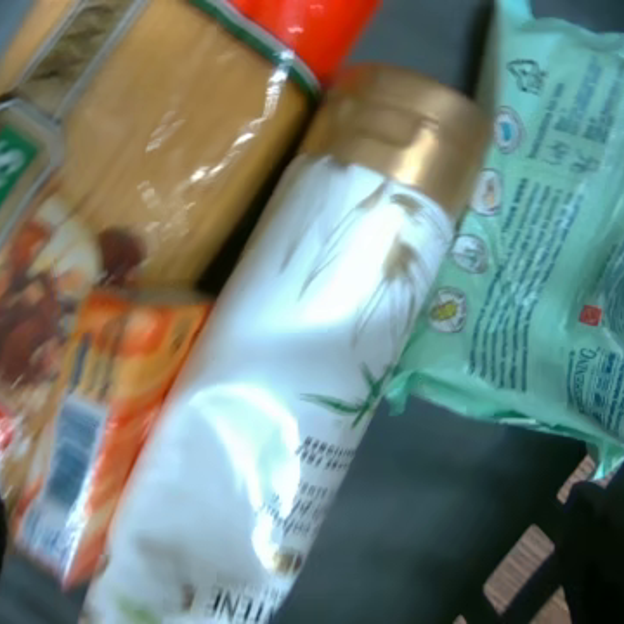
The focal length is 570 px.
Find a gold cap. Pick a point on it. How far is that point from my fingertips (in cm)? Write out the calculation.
Where the fingertips would meet: pixel (269, 513), depth: about 9.5 cm
Gold cap: pixel (408, 136), depth: about 13.3 cm
Ahead = object depth - fingertip depth = 13.3 - 9.5 = 3.8 cm
Right of the fingertips: about 3.3 cm
Down from the fingertips: about -7.6 cm
Distance = sqrt(ahead^2 + right^2 + down^2) = sqrt(3.8^2 + 3.3^2 + (-7.6)^2) = 9.1 cm
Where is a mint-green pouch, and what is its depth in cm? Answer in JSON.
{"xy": [585, 227], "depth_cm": 15.2}
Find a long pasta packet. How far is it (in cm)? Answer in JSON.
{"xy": [49, 245], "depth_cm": 15.6}
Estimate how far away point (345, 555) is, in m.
0.192
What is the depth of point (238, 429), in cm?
13.2
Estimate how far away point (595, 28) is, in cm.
16.9
